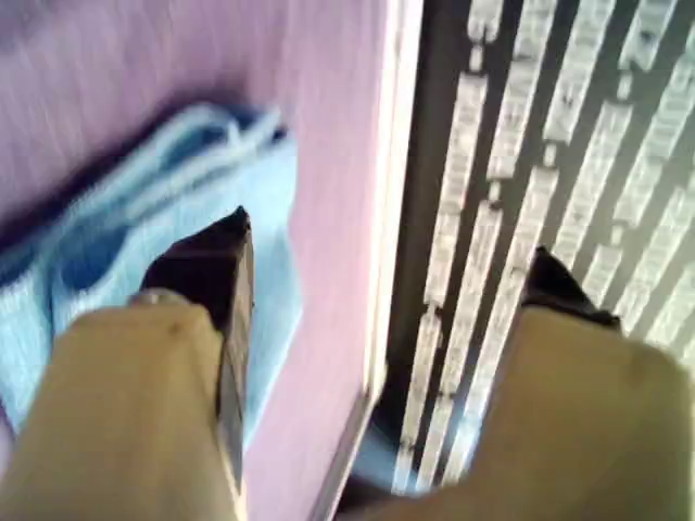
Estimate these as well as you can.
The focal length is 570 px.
pixel 693,181 depth value - 52.6 cm
pixel 55,270 depth value - 14.1 cm
pixel 664,41 depth value - 46.0 cm
distance between pixel 693,181 and pixel 55,270 - 56.8 cm
